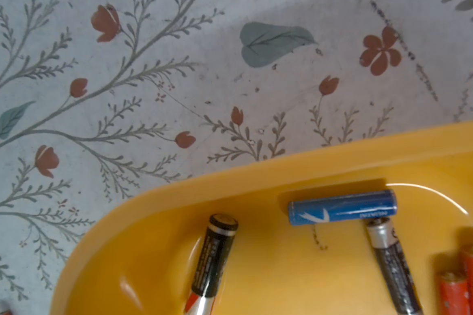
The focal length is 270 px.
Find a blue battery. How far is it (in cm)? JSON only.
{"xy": [367, 205], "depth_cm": 11.1}
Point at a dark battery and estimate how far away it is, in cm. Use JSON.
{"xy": [386, 245], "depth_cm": 11.0}
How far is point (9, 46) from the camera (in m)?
0.142
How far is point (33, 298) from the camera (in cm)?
15.9
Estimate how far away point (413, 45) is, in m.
0.109
